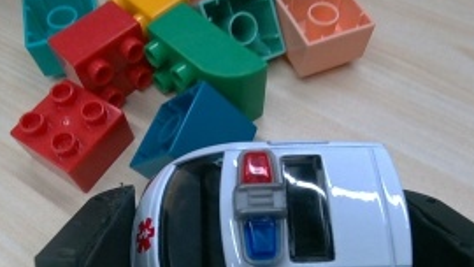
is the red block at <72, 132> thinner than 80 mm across yes
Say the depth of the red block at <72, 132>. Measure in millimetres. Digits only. 143
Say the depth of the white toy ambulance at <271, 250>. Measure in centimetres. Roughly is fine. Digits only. 7
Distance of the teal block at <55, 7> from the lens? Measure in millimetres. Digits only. 174
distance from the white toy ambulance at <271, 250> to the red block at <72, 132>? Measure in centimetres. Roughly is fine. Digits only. 10
